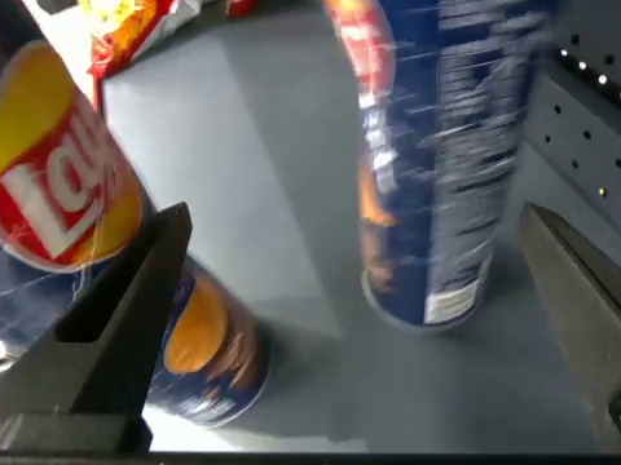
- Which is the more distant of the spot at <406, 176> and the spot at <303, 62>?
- the spot at <303, 62>
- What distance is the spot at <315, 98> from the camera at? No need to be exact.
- about 36 cm
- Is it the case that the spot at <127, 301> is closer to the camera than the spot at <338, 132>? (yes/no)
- yes
